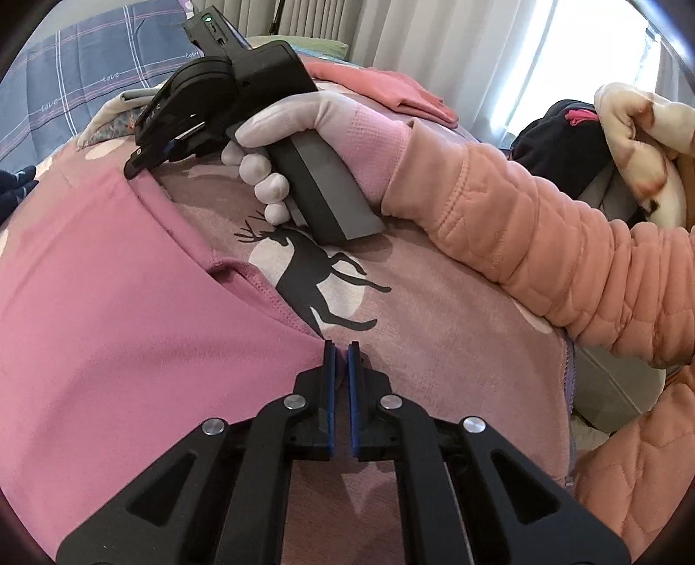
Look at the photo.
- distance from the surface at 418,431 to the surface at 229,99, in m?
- I get 0.185 m.
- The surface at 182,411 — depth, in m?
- Its depth is about 0.087 m.
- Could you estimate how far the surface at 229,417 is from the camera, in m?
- Depth: 0.091 m.
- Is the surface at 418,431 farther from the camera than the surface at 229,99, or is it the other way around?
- I think the surface at 229,99.
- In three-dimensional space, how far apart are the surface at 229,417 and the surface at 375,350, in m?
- Roughly 0.076 m.
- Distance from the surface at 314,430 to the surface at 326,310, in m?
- Straight line: 0.072 m.
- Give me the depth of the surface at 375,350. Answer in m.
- Roughly 0.129 m.
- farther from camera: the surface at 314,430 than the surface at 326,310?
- No
